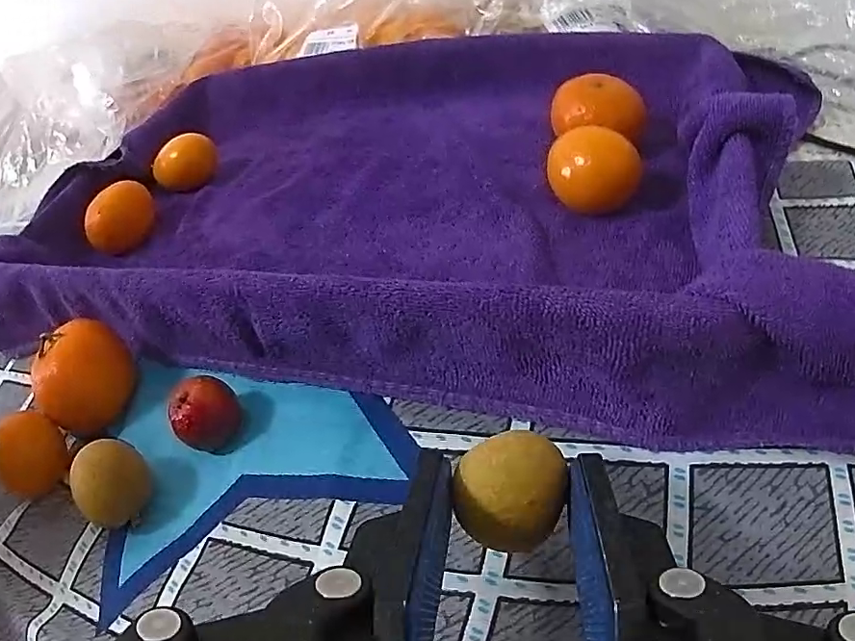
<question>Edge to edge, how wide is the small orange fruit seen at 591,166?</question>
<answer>Roughly 3.4 cm.</answer>
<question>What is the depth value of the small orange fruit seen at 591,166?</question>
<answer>I'd estimate 20.2 cm.</answer>
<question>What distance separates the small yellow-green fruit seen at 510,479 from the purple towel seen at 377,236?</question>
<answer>Looks like 14.3 cm.</answer>
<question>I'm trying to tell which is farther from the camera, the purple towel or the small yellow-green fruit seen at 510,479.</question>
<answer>The purple towel is further away.</answer>
